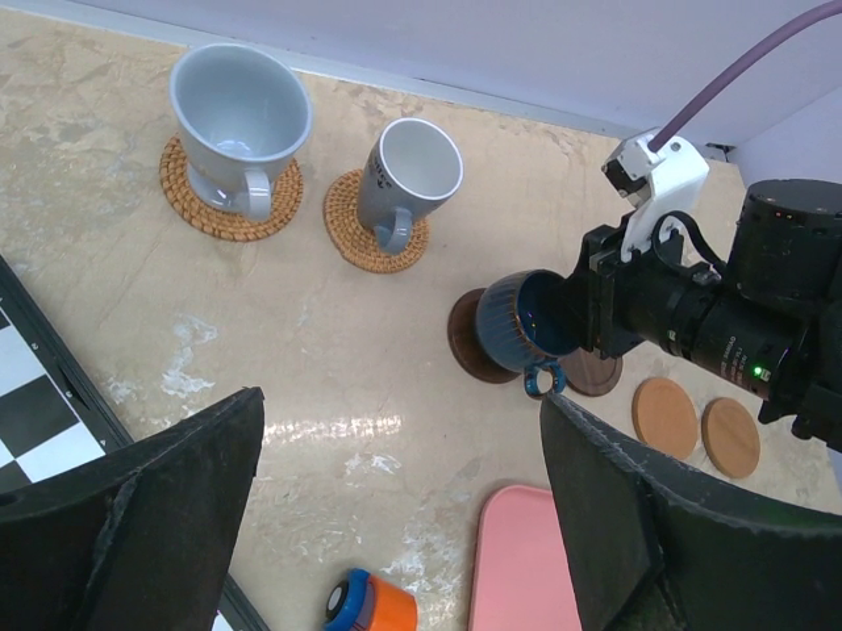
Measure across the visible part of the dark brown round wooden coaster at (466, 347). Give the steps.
True span ≈ 8.2 cm
Edge pixels: (459, 298), (493, 382)
Span in pixels = √((493 - 459)² + (382 - 298)²) = 91 px
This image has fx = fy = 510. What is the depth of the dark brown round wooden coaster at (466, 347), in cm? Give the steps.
Distance from the camera = focal length × true span / span in pixels = 510 × 8.2 / 91 = 46.0 cm
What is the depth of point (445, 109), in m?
0.536
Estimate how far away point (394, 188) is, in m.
0.367
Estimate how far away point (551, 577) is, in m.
0.434
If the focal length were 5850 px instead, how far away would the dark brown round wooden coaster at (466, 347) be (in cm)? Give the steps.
Distance from the camera = focal length × true span / span in pixels = 5850 × 8.2 / 91 = 527.1 cm
